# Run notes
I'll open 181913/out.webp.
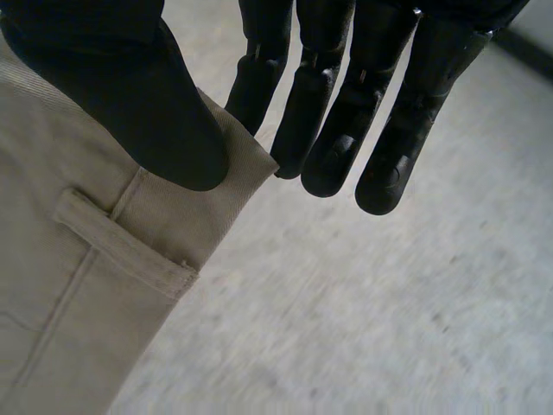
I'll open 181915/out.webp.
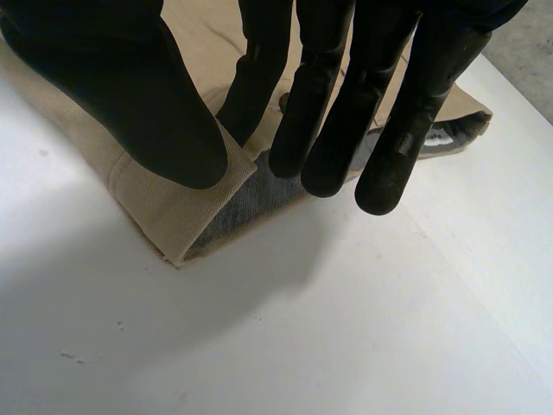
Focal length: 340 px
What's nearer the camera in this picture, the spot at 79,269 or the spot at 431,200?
the spot at 79,269
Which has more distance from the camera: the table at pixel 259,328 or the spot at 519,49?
the spot at 519,49
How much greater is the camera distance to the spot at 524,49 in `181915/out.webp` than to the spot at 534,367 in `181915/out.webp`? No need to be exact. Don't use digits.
thirty-eight centimetres
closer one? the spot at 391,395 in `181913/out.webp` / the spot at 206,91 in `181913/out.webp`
the spot at 391,395 in `181913/out.webp`
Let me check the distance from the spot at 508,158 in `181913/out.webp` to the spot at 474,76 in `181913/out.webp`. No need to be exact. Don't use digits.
thirty centimetres
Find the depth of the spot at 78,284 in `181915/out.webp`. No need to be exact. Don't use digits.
twelve centimetres
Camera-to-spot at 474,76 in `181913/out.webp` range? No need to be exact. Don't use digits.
one hundred centimetres
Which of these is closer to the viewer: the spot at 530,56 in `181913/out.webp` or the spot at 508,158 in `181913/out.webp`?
the spot at 508,158 in `181913/out.webp`
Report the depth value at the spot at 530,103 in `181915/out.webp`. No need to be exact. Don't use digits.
fifty-nine centimetres
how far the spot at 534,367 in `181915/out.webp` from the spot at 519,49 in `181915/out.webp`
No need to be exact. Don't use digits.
fifty-nine centimetres
